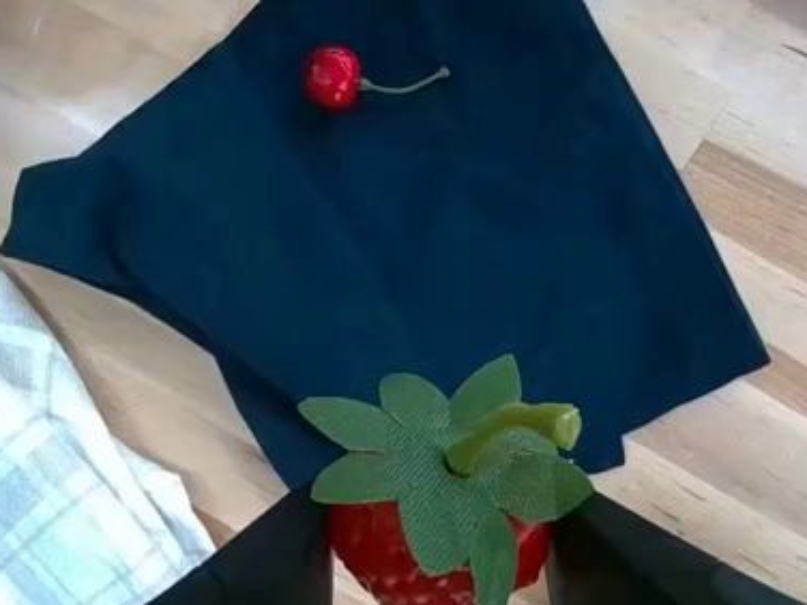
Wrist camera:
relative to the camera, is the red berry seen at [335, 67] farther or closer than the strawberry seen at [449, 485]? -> farther
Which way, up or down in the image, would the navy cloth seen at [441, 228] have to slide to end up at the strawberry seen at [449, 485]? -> down
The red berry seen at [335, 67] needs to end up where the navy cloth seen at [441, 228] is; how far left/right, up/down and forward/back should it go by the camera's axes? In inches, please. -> right: 1.6 inches, down: 2.2 inches and forward: 0.8 inches
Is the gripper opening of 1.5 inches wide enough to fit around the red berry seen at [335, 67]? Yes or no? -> yes
